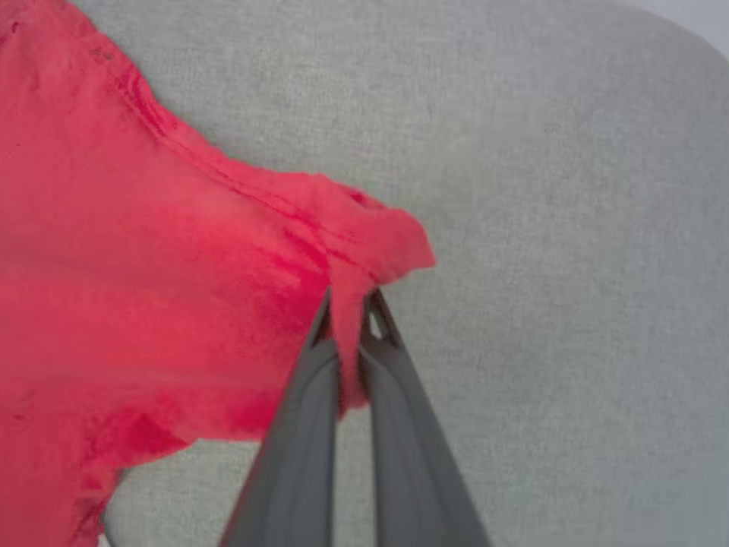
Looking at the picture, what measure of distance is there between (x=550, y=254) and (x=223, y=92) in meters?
0.218

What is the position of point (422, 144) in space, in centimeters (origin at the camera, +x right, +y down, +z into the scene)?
(3.5, -7.7, 22.3)

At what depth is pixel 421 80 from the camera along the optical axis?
229mm

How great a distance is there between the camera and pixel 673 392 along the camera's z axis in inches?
9.37

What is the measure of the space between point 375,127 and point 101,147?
0.161 m

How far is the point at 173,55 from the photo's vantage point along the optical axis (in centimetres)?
21.2

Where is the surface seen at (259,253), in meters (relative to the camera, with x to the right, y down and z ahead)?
(-0.057, -0.011, 0.198)

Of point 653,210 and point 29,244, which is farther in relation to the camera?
point 653,210

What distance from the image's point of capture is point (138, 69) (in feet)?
0.688

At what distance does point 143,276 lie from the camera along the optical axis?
19.7 cm

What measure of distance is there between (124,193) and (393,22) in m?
0.196

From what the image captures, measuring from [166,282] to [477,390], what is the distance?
0.608 ft

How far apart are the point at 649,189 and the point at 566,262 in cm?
8.2

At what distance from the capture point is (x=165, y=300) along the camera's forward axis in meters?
0.196

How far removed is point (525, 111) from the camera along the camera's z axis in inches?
9.30

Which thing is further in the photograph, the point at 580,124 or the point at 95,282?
the point at 580,124

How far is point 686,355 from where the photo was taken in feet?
0.793

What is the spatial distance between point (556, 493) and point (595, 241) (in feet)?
0.507

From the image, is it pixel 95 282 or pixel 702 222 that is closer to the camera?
pixel 95 282

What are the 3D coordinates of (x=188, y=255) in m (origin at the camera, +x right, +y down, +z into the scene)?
(-0.097, -0.010, 0.201)

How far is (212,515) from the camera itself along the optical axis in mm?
195
